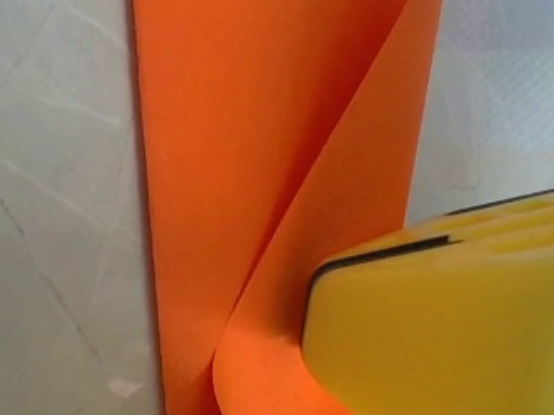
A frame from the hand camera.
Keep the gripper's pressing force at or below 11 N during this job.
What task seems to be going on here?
Folding paper
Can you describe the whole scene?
A sheet of orange paper lies on a pale grey surface with marble-like veins, with one part folded over along a diagonal edge. A yellow gripper finger with a black strip comes in from the right and touches the paper near the bottom.
What's the depth to the spot @ (244,142)?
3.6 inches.
depth of the point at (245,329)
3.7 inches from the camera.
Find out if the point at (385,34) is farther than 8.2 inches from the camera
Answer yes or no.
No
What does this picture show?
A yellow gripper finger with black edging presses against a partly folded sheet of orange paper on a pale, veined surface.
Hey, which is nearer the camera, the point at (267,235) or the point at (480,194)?
That's the point at (267,235).
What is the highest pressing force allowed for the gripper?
11 N
